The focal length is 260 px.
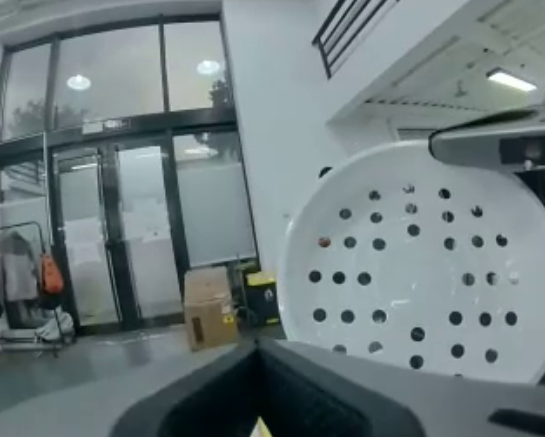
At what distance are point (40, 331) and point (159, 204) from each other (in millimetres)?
2165

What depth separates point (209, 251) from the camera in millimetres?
3299

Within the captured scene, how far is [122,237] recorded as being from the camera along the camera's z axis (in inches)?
118.92

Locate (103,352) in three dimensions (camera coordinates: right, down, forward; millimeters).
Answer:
(-1816, 1493, 2388)

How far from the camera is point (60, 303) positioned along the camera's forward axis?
2.58 meters

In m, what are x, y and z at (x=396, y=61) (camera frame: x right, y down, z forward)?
(1.146, -1.413, 2.071)

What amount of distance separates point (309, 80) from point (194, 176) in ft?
6.87

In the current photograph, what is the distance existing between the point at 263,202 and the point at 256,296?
3.805 feet

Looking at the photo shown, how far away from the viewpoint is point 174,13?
3.20 metres

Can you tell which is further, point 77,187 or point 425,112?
point 425,112

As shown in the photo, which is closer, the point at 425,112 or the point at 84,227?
the point at 84,227

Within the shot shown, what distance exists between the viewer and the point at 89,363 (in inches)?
84.27

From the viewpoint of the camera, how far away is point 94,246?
2921 mm

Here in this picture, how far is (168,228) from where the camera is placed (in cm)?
317.5

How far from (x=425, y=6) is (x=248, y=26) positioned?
2.57 m

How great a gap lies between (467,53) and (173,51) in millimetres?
3799

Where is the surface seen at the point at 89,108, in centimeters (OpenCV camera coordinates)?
(-248.7, -149.5, 294.4)

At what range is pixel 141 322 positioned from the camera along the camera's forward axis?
3030 mm

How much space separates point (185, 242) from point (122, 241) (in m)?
0.81

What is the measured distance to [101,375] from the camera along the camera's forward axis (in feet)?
6.38
